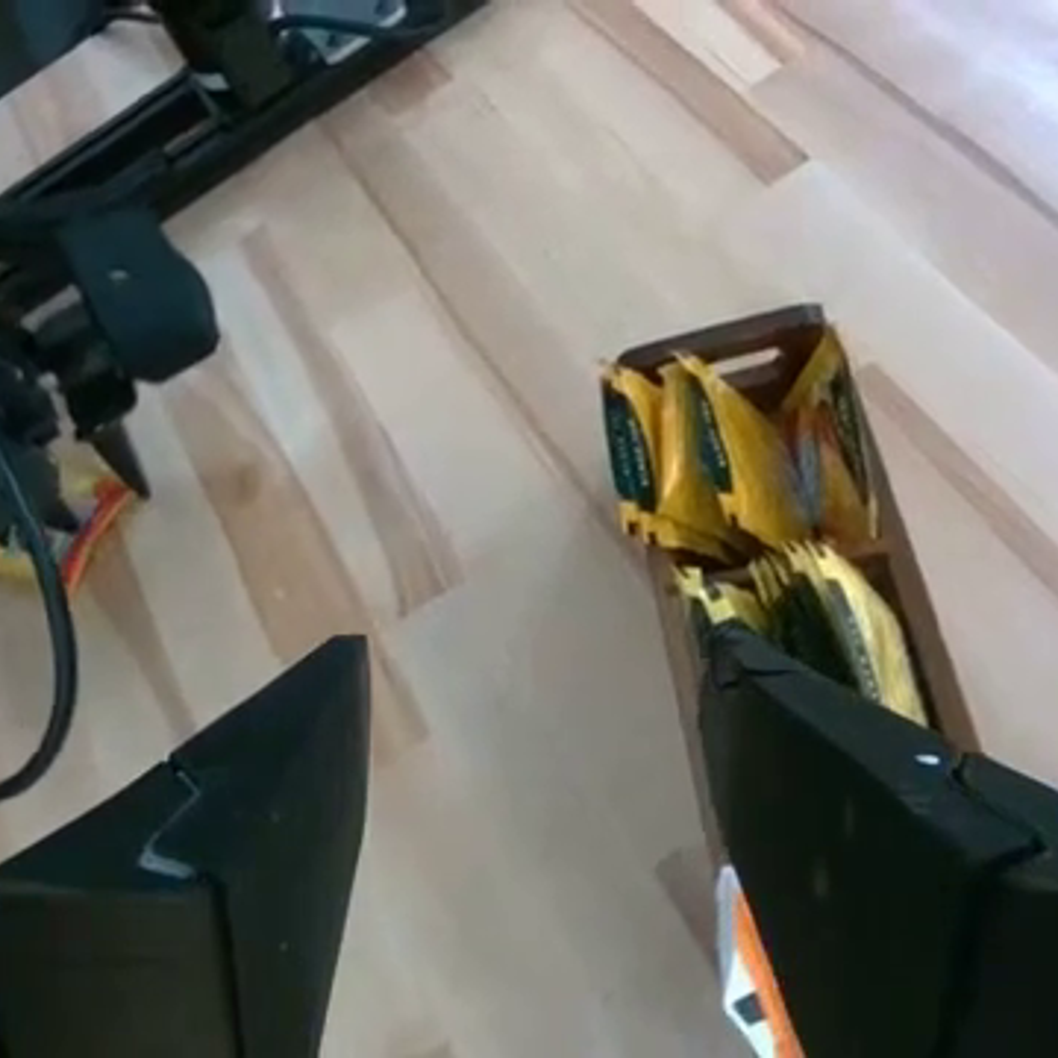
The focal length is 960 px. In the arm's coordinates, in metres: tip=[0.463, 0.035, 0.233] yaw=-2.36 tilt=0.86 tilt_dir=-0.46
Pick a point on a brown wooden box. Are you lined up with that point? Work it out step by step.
Brown wooden box: at (756, 348)
Spot straight below the gripper: (755, 872)
Offset right in the image ≈ 0.026 m
Offset up in the image ≈ 0.156 m
Image right, in the arm's axes = (cos(yaw), sin(yaw)) = (cos(-2.36), sin(-2.36)) = (-0.710, -0.704)
Image up, in the arm's axes = (-sin(yaw), cos(yaw)) = (0.704, -0.710)
Move = offset right × image right + offset up × image up = 0.026 × (-0.710, -0.704) + 0.156 × (0.704, -0.710) = (0.091, -0.129) m
New position = tip + move = (0.463, 0.035) + (0.091, -0.129) = (0.554, -0.094) m
Distance to move = √(0.091² + (-0.129)²) = 0.158 m
Lined up (within 0.02 m)? 0.158 ≥ 0.02, so no
